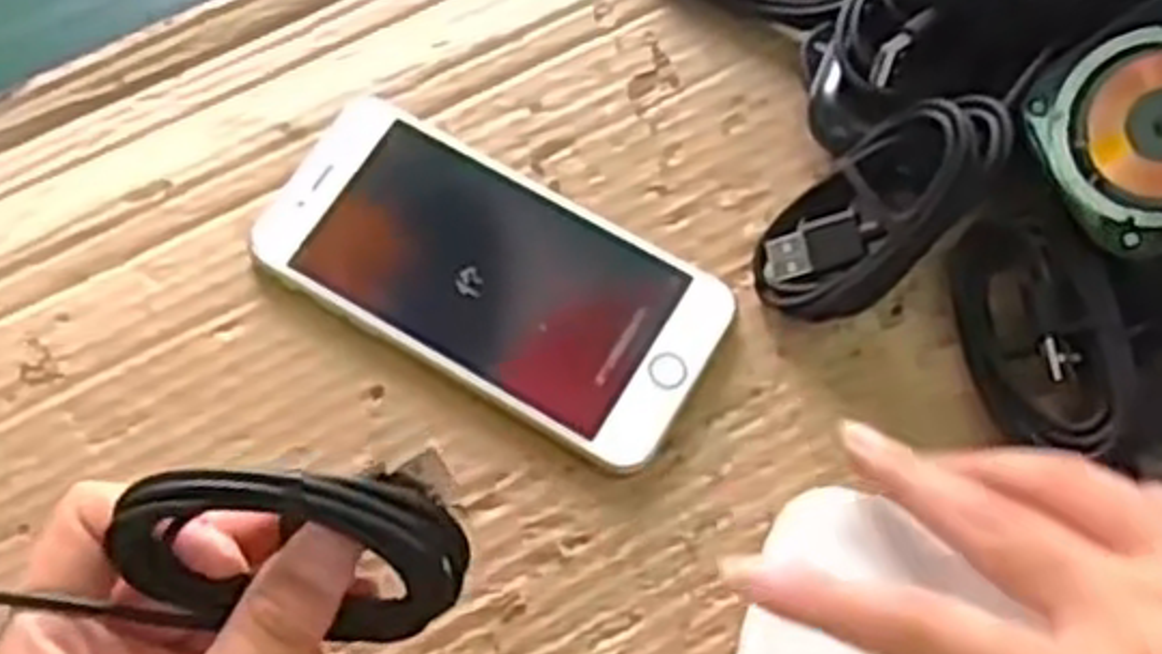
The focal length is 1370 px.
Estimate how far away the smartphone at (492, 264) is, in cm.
40.4
